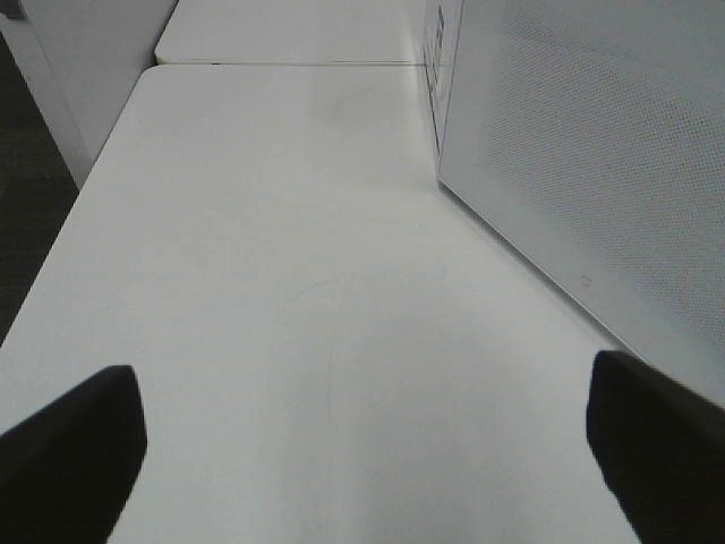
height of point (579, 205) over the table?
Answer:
Approx. 9 cm.
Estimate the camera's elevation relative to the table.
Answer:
Approx. 36 cm.
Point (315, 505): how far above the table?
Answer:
Approx. 0 cm.
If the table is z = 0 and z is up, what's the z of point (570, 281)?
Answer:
Approx. 2 cm.
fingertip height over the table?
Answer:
Approx. 25 cm.
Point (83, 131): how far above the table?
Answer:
Approx. 3 cm.
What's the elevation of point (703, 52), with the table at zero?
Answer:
Approx. 22 cm.
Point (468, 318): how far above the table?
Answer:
Approx. 0 cm.
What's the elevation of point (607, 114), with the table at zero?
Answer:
Approx. 17 cm.
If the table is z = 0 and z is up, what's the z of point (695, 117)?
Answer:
Approx. 19 cm.
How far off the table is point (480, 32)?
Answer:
Approx. 17 cm.
